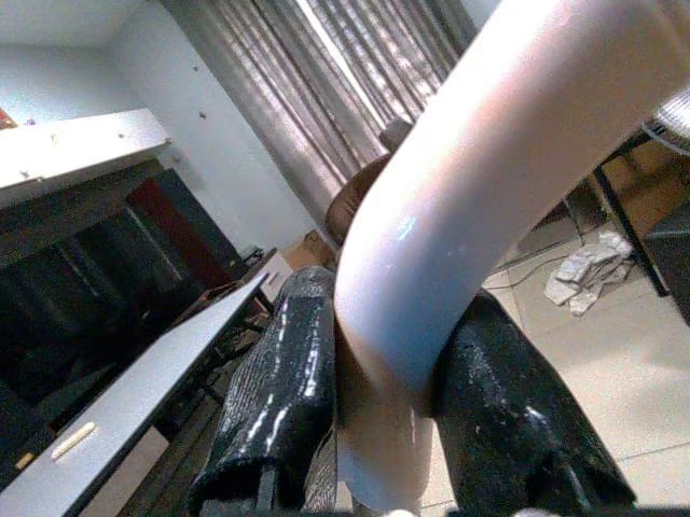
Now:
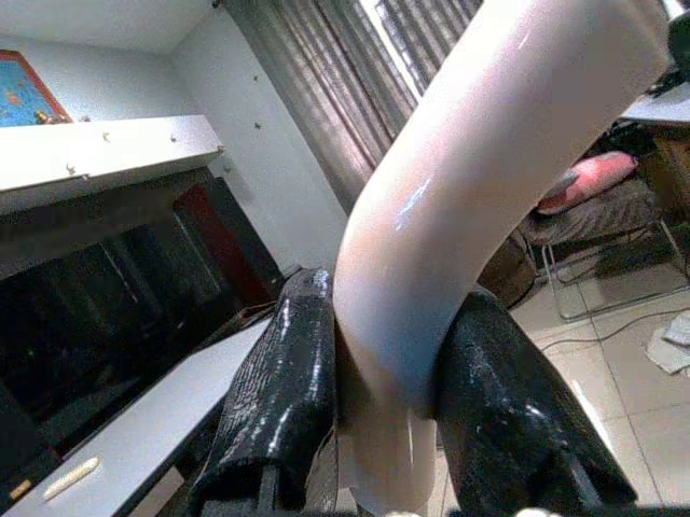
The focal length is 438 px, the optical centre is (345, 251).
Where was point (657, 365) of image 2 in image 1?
[550, 300]
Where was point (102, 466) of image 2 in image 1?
[99, 428]
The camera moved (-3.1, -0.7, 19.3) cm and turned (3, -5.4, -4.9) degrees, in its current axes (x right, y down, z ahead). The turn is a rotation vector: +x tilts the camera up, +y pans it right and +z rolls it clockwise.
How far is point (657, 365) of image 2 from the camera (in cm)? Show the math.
Match in image 1: (550, 300)
Lens distortion: small
Corrected for the turn = (550, 300) rotated by (-3, 5.4, 4.9) degrees = (598, 347)
Parallax in x = 598 − 657 = -59 px
Pixels from centre = 598 − 345 = 253 px
Depth = (focal length × move right − pixels from centre × move ahead) / parallax = (438 × (-3.1) − 253 × 19.3) / (-59) = (-1357.8 − 4882.9) / (-59) = -6240.7 / (-59) = 105.8 cm
